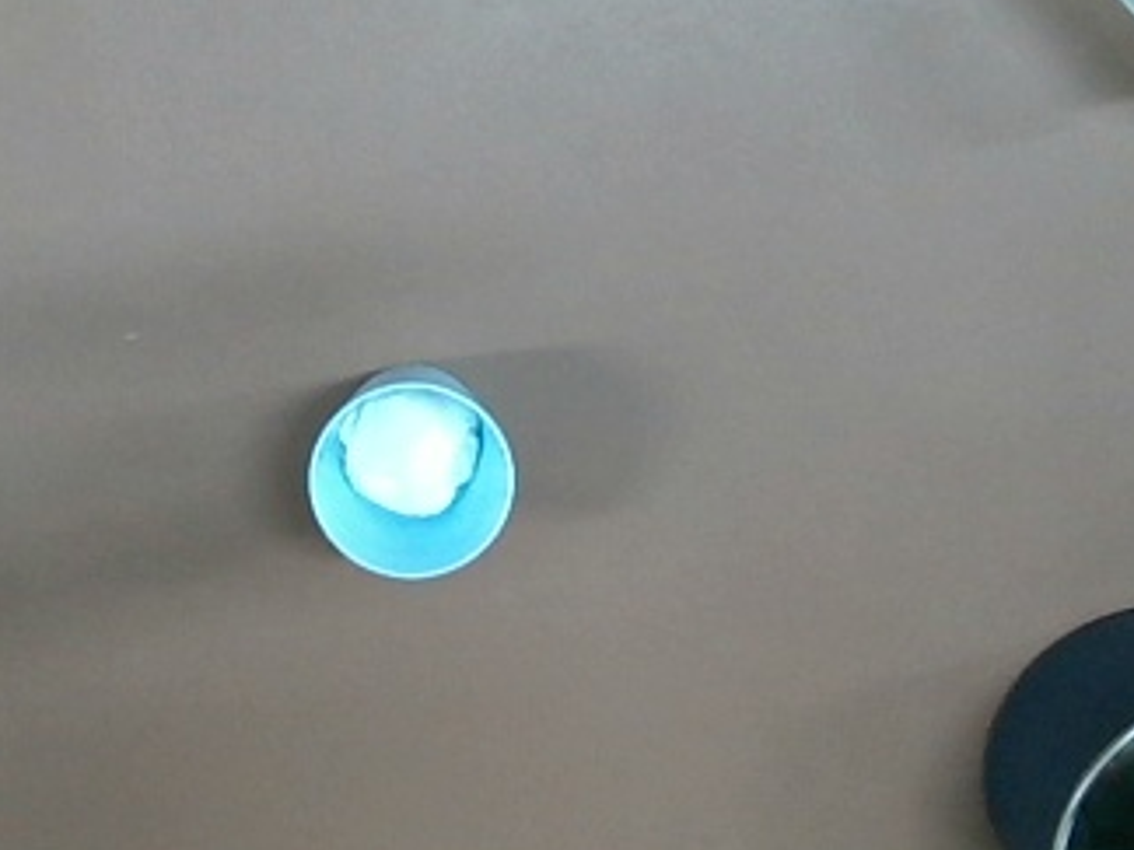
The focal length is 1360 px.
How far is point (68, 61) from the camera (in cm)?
54.1
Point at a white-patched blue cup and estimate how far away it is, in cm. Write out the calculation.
Position in the image: (414, 480)
Edge pixels: (341, 407), (484, 550)
Size in the image = sqrt((484 - 341)^2 + (550 - 407)^2) = 202 px
True size ≈ 8.4 cm
Depth = focal length * true size / size in the image = 1360 * 8.4 / 202 = 56.6 cm
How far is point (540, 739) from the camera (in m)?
0.626
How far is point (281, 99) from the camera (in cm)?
54.9
